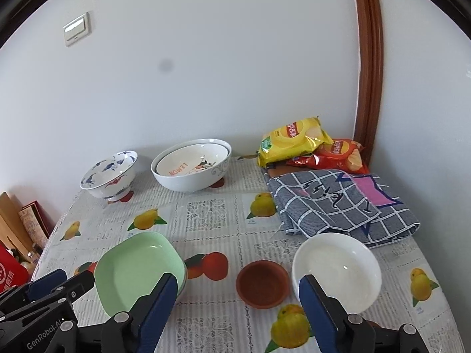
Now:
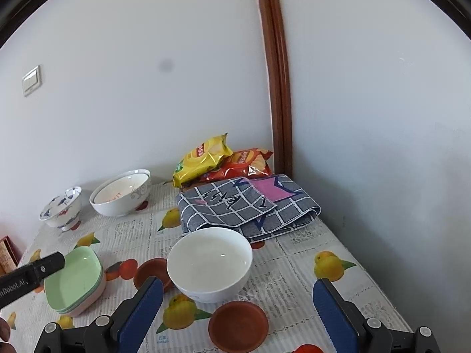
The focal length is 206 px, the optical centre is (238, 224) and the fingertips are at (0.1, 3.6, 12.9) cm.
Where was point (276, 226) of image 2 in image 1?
[382, 236]
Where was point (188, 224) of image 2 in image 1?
[299, 222]
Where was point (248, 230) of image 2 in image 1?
[356, 236]
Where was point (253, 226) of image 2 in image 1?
[360, 232]
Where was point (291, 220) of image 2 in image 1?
[396, 232]
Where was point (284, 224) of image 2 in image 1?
[390, 235]
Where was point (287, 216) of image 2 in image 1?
[391, 227]
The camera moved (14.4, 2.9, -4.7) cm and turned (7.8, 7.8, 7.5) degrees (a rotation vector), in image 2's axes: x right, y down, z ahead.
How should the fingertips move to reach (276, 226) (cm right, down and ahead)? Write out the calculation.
In image 1: (382, 236)
Lens distortion: too large to triangulate
Estimated depth ≈ 36.9 cm
Right of the camera ≈ 6.9 cm
Down from the camera ≈ 0.5 cm
Offset = (right, down, depth) − fingertips = (6.9, 0.5, 36.9) − (0.1, 3.6, 12.9) = (6.8, -3.1, 24.0) cm
Between the fingers? no
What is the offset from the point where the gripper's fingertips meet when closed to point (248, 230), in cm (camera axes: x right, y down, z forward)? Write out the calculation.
In image 1: (356, 236)
Lens distortion: too large to triangulate
Estimated depth ≈ 37.5 cm
Right of the camera = (x − centre x) × depth ÷ focal length = (248 − 238) × 37.5 ÷ 206 = 1.8 cm
Down from the camera = (y − centre y) × depth ÷ focal length = (230 − 224) × 37.5 ÷ 206 = 1.1 cm
Offset = (right, down, depth) − fingertips = (1.8, 1.1, 37.5) − (0.1, 3.6, 12.9) = (1.7, -2.5, 24.6) cm
Between the fingers? no
